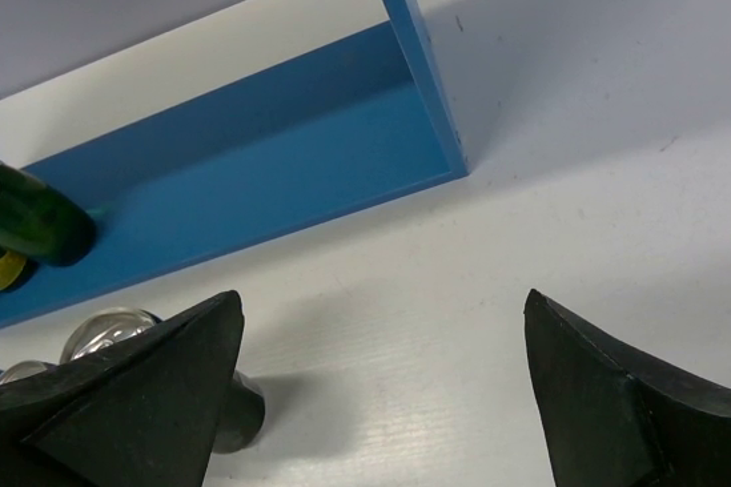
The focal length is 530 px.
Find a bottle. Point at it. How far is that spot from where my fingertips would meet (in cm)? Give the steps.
Where the fingertips would meet: pixel (381, 307), depth ≈ 14.9 cm
Bottle: pixel (11, 208), depth ≈ 43.4 cm
Forward = object depth − fingertip depth = 43.4 − 14.9 = 28.5 cm
Right of the fingertips ≈ -32.1 cm
Down from the fingertips ≈ -4.7 cm
Straight-line distance = √(forward² + right² + down²) = √(28.5² + (-32.1)² + (-4.7)²) = 43.2 cm
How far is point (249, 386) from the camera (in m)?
0.37
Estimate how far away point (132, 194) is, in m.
0.52
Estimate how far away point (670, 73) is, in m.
0.41
